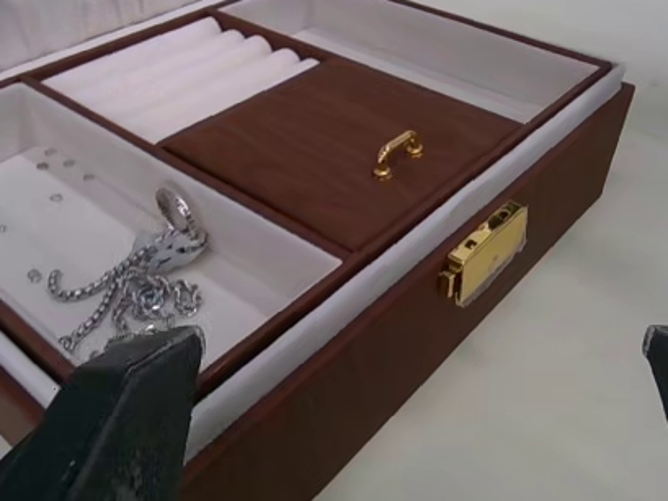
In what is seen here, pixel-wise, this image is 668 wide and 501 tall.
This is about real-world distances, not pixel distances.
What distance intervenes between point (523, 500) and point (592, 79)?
14.9 cm

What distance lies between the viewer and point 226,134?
212 mm

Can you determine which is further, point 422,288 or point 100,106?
point 100,106

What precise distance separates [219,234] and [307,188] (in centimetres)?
2.9

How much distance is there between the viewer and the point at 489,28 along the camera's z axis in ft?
0.880

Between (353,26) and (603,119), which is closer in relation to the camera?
(603,119)

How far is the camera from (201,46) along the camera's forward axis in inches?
10.56

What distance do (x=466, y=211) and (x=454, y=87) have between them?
124 millimetres

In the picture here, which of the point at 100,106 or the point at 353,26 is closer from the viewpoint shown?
the point at 100,106

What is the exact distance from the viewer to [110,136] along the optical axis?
0.692ft

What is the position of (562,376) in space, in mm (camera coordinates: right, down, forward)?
(72, 39, 197)

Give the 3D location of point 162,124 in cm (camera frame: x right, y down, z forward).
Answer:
(-5.7, -4.2, 22.2)

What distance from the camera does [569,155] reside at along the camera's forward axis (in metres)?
0.219

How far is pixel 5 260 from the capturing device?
8.00 inches

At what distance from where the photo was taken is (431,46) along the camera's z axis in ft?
0.950

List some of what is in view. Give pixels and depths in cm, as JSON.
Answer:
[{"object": "gold clasp", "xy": [484, 253], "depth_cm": 17.5}]

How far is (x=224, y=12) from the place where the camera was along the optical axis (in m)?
0.289

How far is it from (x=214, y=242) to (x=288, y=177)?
0.096ft
